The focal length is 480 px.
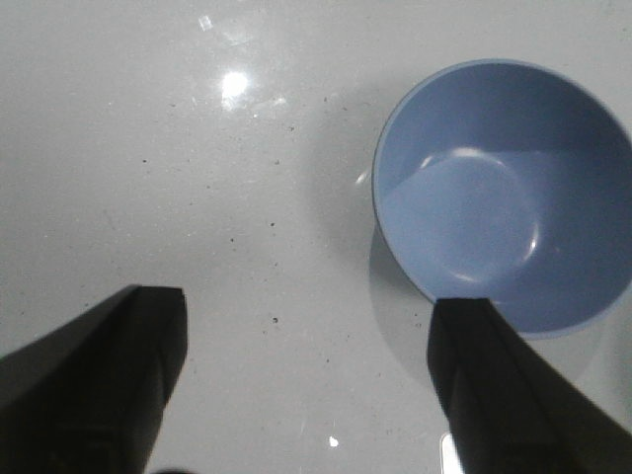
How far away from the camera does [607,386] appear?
0.263m

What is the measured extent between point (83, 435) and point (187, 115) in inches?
9.22

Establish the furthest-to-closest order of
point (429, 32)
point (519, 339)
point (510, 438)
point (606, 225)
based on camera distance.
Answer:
point (429, 32)
point (606, 225)
point (519, 339)
point (510, 438)

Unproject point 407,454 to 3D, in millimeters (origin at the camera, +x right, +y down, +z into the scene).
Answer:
(46, 122, 247)

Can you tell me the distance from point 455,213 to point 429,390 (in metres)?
0.098

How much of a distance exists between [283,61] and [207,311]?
15.5 cm

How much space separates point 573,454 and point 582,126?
0.226 meters

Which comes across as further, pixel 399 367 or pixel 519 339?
pixel 399 367

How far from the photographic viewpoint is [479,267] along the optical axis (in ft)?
0.899

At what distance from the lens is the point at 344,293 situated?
264 millimetres

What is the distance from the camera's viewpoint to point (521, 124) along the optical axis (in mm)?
269

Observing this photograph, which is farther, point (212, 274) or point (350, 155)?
point (350, 155)

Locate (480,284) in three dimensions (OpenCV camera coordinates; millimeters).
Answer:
(91, 39, 271)

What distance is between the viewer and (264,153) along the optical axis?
0.281 metres

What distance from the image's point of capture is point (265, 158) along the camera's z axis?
280 millimetres

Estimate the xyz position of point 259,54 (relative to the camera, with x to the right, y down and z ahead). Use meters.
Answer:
(-0.035, -0.098, 0.296)

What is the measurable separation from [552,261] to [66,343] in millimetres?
243

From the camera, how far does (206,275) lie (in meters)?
0.261

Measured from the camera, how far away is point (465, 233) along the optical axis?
276mm

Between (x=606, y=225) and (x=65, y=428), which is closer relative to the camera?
(x=65, y=428)

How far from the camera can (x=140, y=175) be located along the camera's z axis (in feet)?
0.893

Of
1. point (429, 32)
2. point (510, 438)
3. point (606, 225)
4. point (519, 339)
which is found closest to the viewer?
point (510, 438)

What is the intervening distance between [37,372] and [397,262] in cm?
16.3
